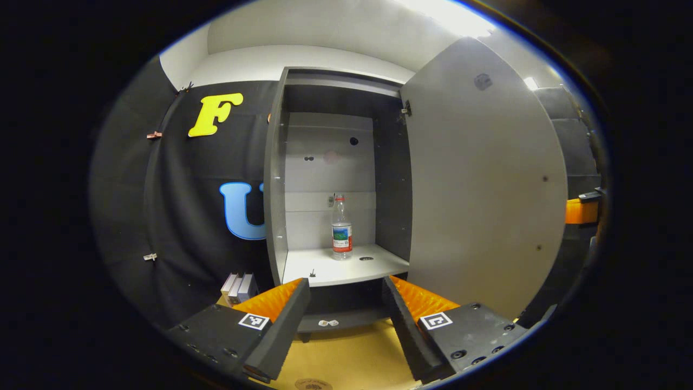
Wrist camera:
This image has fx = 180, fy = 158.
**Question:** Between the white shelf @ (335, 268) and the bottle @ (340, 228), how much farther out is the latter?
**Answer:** Approximately 69 mm.

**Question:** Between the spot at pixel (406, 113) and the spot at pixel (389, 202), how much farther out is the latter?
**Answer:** Approximately 160 mm.

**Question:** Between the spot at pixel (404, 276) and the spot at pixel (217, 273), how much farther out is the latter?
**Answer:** Approximately 184 mm.

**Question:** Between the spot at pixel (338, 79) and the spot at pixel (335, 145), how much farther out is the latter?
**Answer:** Approximately 270 mm.

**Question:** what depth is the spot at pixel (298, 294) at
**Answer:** Approximately 112 mm.

